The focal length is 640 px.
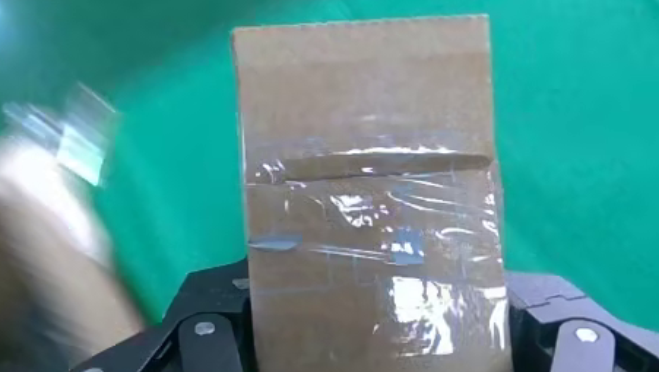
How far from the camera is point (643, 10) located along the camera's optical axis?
0.61 metres

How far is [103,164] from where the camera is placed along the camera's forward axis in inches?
20.90

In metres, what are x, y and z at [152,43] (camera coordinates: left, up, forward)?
(0.156, 0.125, 0.568)

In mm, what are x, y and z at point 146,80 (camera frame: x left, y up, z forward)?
(159, 90, 557)

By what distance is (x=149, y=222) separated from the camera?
0.52m

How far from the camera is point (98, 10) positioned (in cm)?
57.3

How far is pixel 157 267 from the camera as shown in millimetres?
509

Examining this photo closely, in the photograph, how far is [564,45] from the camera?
59.8cm

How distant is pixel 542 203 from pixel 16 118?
17.85 inches

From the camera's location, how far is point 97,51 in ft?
1.84

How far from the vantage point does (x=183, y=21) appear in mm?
577

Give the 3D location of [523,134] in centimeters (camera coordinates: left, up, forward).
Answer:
(-17.0, 4.4, 56.7)

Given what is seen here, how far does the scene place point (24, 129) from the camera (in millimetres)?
535
